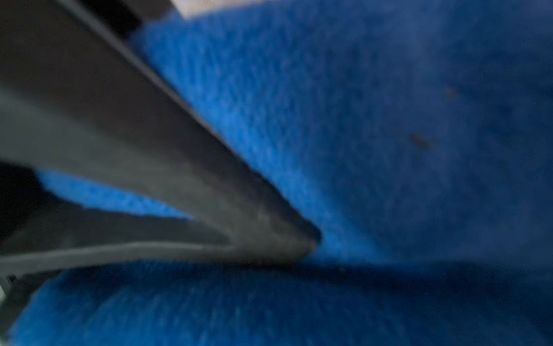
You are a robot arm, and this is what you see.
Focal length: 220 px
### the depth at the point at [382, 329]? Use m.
About 0.046 m from the camera.

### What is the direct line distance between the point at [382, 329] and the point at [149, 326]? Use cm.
Best guess: 4.6 cm.

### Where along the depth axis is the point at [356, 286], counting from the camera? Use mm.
I'd say 54 mm.

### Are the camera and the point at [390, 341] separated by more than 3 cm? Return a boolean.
True

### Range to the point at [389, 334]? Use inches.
Its depth is about 1.8 in.

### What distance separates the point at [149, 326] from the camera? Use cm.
Around 4.3 cm.

